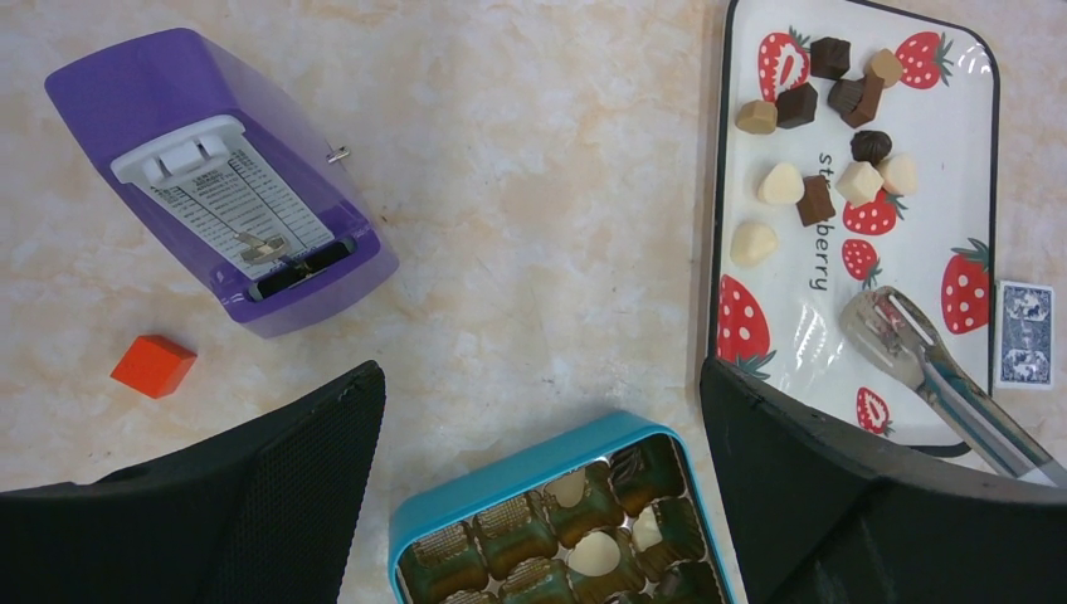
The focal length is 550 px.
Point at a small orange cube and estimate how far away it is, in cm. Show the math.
Location: (154, 365)
Opposite edges: (140, 390), (168, 339)
Apparent size = sqrt((168 - 140)^2 + (390 - 339)^2) = 58 px
True size ≈ 2.9 cm
Distance = focal length * true size / apparent size = 550 * 2.9 / 58 = 27.5 cm
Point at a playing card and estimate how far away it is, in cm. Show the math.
Location: (1024, 301)
Opposite edges: (1023, 388), (1026, 284)
Apparent size = sqrt((1026 - 1023)^2 + (388 - 284)^2) = 104 px
True size ≈ 8.8 cm
Distance = focal length * true size / apparent size = 550 * 8.8 / 104 = 46.5 cm
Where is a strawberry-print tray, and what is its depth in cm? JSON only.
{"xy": [909, 242], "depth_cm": 44.4}
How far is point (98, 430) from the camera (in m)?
0.30
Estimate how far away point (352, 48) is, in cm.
34.0
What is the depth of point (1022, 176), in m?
0.48
